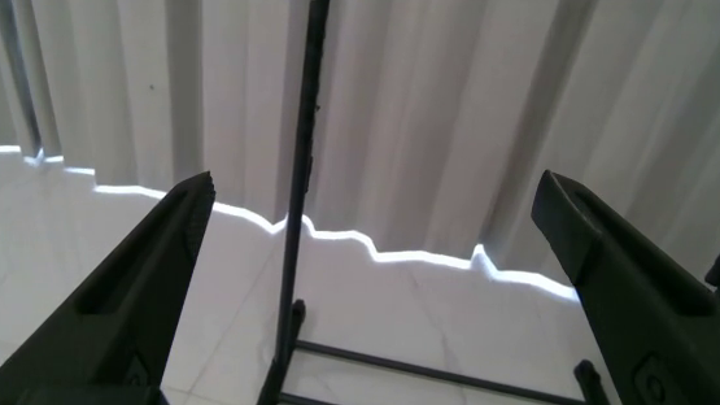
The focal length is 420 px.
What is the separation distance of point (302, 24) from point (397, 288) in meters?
0.739

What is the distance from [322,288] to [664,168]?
0.895 metres

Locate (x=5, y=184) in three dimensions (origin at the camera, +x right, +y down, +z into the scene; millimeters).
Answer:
(-1097, -54, 1257)

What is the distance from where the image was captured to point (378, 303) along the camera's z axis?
114.2 centimetres

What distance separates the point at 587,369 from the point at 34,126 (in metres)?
1.771

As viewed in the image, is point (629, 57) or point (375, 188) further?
point (375, 188)

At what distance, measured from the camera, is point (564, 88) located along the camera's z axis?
1.004 metres

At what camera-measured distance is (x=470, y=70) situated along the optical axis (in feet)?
3.331

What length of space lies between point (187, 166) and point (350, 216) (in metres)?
0.525

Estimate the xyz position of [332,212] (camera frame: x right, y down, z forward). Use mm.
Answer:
(-81, 29, 1240)

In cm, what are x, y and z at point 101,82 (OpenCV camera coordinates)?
(-73.1, -34.0, 115.9)

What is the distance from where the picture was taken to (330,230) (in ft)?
4.173

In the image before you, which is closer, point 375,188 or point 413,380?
point 413,380

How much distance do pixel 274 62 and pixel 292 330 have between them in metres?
0.661

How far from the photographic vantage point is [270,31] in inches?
40.62

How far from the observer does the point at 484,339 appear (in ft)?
3.620

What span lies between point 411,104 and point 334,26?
26.9 cm

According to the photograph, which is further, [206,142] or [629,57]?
[206,142]

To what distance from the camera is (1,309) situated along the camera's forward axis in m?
0.903

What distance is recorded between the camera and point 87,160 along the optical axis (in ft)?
4.305

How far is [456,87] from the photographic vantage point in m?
1.038
